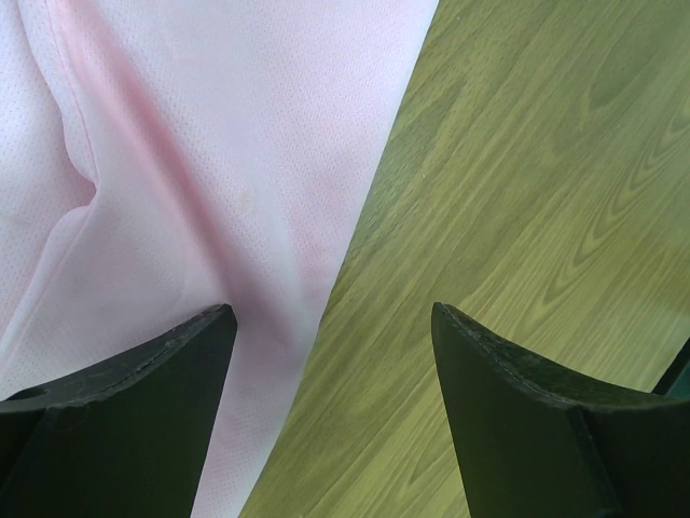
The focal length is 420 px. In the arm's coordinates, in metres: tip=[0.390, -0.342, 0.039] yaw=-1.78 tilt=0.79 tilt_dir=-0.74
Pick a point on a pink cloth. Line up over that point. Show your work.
Pink cloth: pixel (192, 145)
Going straight down, the gripper lands at: (316, 300)
Offset right in the picture ≈ -0.040 m
Offset up in the picture ≈ 0.056 m
Picture right, in the arm's axes = (cos(yaw), sin(yaw)) = (cos(-1.78), sin(-1.78)) = (-0.208, -0.978)
Picture up, in the arm's axes = (-sin(yaw), cos(yaw)) = (0.978, -0.208)
Move = offset right * picture right + offset up * picture up = -0.040 * (-0.208, -0.978) + 0.056 * (0.978, -0.208) = (0.063, 0.027) m
New position = tip + move = (0.390, -0.342) + (0.063, 0.027) = (0.453, -0.315) m
Distance to move = sqrt(0.063^2 + 0.027^2) = 0.069 m
Lined up before moving (within 0.02 m)? 0.069 >= 0.02, so no
